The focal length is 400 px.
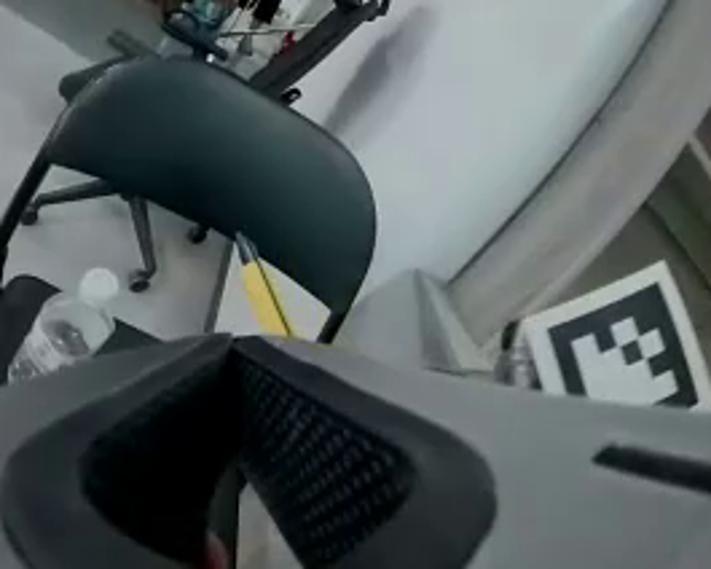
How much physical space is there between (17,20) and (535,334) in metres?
2.03

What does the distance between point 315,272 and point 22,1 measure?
99.75 inches

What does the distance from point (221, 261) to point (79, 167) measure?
3.726ft

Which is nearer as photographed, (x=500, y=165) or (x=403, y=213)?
(x=500, y=165)

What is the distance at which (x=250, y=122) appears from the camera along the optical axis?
17.78 inches

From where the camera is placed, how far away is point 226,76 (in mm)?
428

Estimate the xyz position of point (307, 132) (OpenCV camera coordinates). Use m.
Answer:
(-0.056, -0.191, 0.494)

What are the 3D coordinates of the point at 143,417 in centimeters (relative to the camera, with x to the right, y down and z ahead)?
(-3.9, 2.8, 7.4)

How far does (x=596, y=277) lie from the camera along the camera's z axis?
18.67 inches

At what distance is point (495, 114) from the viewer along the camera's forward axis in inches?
23.09

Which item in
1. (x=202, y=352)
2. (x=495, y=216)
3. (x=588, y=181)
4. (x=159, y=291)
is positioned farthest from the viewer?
(x=159, y=291)

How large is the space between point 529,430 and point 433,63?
0.91 m

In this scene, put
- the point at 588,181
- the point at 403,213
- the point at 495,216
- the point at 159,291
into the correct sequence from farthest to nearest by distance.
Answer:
the point at 159,291, the point at 403,213, the point at 495,216, the point at 588,181

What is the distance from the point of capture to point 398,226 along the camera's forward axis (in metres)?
0.68

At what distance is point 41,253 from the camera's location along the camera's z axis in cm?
93.4

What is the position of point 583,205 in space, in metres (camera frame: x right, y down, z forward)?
(0.275, -0.078, 0.480)

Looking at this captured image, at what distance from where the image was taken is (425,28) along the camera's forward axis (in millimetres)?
928

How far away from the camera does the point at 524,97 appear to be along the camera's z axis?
21.27 inches

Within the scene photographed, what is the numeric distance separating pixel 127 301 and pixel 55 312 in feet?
2.81

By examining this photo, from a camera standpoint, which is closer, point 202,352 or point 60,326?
point 202,352

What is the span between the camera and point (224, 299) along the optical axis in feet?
4.11

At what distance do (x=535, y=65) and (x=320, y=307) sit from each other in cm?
54.1
